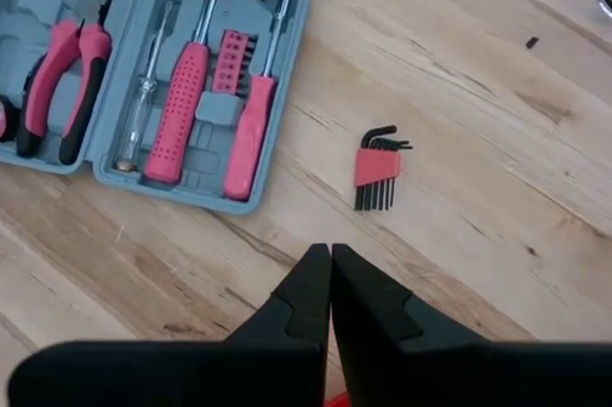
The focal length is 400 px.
To push the tool case at 4,18 off the nearer of the photo's left and right edges, which side of it do I poke, right or left? right
Which side, right or left, should the arm veer to avoid clipping the tool case at 4,18? right
